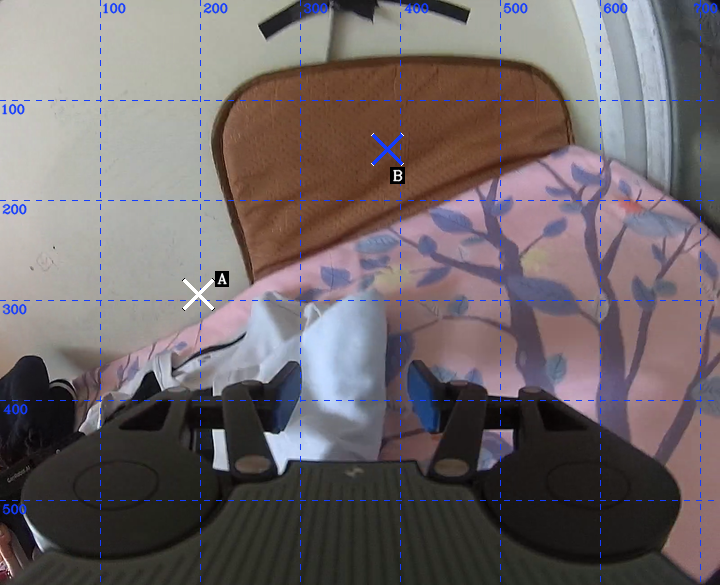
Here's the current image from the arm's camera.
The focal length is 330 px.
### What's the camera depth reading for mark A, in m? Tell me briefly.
Roughly 0.387 meters.

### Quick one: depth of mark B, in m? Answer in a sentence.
The depth is 0.289 meters.

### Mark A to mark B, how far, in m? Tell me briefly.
Estimated: 0.276 meters.

